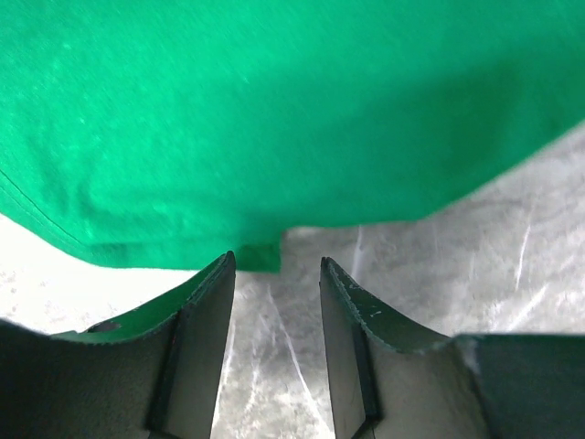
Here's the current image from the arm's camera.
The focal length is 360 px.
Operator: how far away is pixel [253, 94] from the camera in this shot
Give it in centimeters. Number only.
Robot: 14
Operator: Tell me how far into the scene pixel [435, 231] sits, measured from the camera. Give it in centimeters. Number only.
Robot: 16
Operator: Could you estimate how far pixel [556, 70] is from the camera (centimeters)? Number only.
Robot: 14
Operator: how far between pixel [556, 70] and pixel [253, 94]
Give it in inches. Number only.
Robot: 5
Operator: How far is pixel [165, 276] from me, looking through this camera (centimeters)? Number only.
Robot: 16
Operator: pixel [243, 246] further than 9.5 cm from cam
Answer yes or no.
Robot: yes
